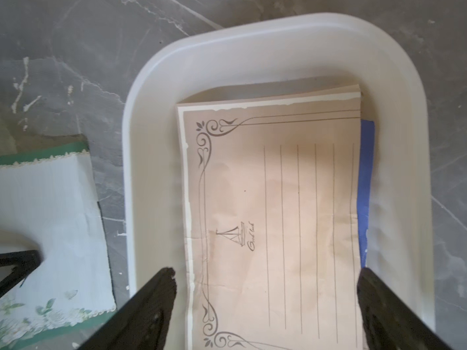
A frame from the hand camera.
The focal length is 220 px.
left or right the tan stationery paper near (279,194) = right
